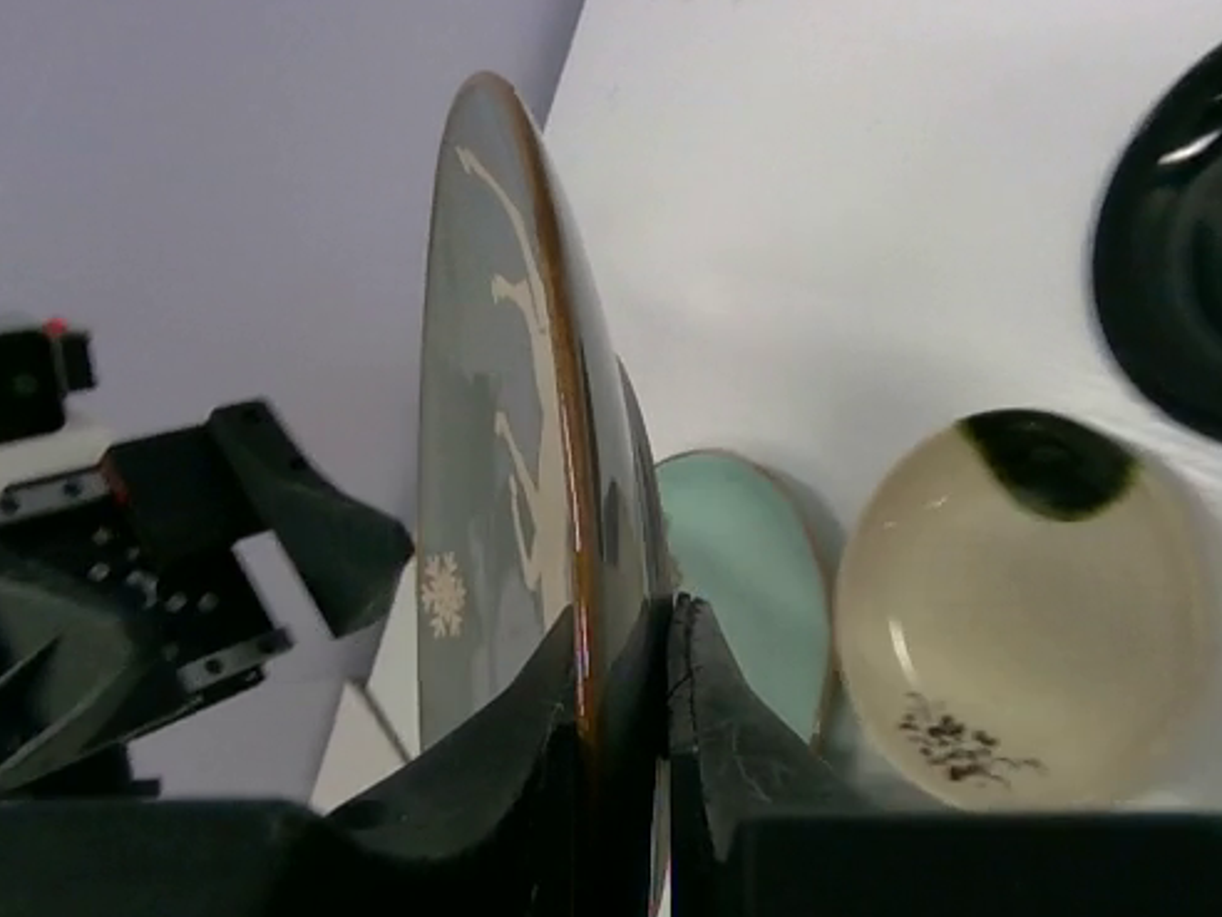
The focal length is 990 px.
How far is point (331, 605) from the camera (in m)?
0.336
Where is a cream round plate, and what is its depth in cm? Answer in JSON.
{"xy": [1024, 625], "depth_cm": 36.2}
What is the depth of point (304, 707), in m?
0.808
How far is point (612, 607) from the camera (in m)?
0.115
